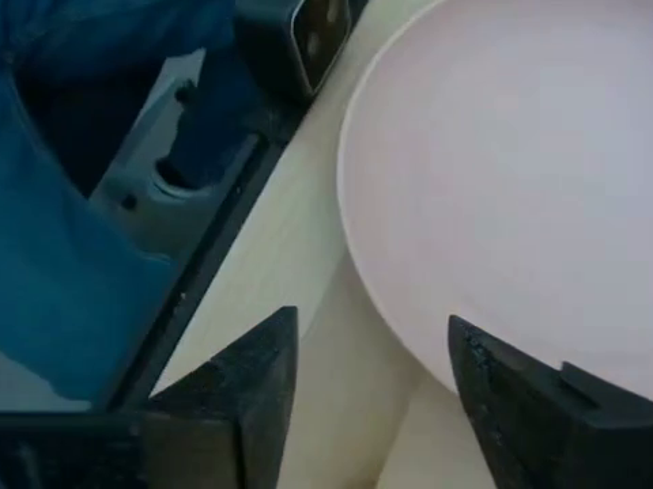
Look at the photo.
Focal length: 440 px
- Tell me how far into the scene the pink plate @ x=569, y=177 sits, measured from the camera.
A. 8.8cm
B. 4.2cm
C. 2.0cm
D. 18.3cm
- D
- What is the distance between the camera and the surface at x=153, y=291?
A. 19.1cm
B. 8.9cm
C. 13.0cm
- A
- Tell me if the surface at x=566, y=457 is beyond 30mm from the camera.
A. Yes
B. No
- A
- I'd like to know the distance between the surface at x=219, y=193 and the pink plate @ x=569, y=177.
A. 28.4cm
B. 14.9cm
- B
